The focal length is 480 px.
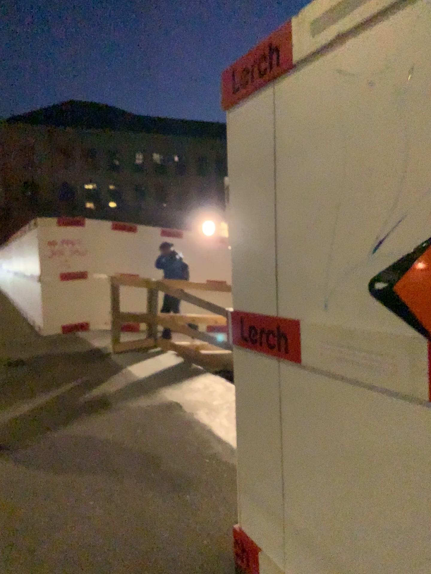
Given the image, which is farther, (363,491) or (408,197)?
(408,197)

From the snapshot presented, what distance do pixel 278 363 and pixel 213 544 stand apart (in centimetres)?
153

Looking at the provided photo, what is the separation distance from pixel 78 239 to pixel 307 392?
56 centimetres

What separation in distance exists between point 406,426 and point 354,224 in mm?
420

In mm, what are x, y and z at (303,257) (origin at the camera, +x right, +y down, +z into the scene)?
(187, -48, 1021)

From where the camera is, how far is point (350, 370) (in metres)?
1.02

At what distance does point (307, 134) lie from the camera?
96 cm

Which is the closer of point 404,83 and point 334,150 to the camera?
point 334,150

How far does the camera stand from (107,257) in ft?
3.28

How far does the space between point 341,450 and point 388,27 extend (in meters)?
0.86

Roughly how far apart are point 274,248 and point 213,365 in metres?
0.28

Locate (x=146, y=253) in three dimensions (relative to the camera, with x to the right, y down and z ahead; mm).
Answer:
(-145, -58, 1021)

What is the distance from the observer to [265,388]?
1112mm

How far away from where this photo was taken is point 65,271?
1.00 metres

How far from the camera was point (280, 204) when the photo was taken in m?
1.01

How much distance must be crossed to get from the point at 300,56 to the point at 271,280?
1.46ft

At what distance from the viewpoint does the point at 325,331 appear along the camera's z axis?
1026 millimetres

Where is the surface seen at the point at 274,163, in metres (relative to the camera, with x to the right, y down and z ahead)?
(0.12, -0.24, 1.00)

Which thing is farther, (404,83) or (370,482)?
(404,83)

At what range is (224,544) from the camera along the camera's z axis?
86.9 inches

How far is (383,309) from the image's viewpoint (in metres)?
1.21
